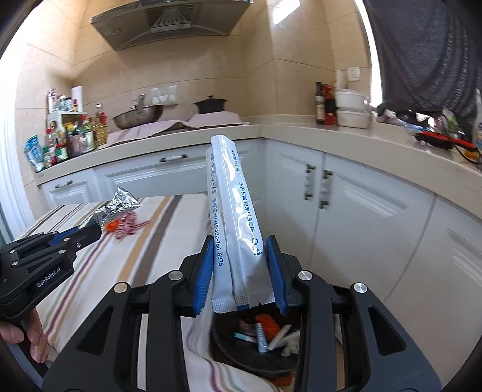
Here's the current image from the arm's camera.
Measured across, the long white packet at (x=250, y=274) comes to 22 mm.
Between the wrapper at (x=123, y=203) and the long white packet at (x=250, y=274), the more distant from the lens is the wrapper.
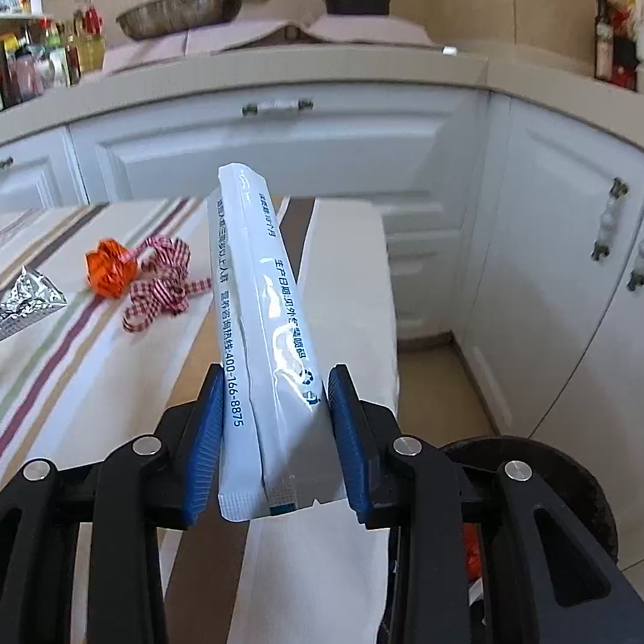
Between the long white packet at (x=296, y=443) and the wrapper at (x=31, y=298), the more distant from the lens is the wrapper.
